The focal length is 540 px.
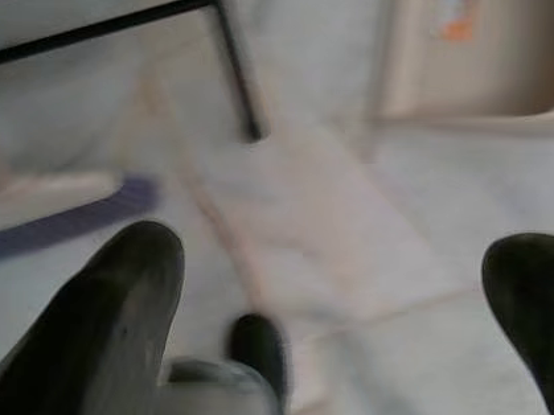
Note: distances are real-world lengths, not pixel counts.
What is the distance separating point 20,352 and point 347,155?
626 millimetres

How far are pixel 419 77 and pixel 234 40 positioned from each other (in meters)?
0.249

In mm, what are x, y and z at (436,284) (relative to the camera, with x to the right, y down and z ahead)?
(192, 94, 643)

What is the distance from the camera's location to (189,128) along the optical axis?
684mm

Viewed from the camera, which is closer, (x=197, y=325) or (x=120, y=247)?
(x=120, y=247)

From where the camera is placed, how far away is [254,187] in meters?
0.669

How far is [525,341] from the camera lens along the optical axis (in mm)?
91

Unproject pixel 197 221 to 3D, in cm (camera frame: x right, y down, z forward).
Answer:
(-9.9, 1.9, 66.6)

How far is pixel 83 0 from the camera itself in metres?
0.746

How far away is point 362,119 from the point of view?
0.675m

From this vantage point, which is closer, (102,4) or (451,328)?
(451,328)

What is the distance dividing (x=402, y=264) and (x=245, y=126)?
0.835 ft

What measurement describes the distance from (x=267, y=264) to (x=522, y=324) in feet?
1.872

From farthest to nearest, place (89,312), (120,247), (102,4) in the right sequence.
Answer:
(102,4), (120,247), (89,312)

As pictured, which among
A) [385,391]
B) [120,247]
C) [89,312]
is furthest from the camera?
[385,391]

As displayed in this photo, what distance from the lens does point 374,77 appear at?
2.232ft

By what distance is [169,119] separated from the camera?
2.259ft

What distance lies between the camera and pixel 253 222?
66.3cm

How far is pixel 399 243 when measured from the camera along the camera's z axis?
2.139 feet

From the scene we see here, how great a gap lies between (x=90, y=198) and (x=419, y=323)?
40.8cm

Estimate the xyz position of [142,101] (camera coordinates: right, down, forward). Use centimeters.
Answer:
(-17.7, -13.9, 69.9)

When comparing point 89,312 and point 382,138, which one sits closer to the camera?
point 89,312

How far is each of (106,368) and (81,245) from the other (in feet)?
2.147
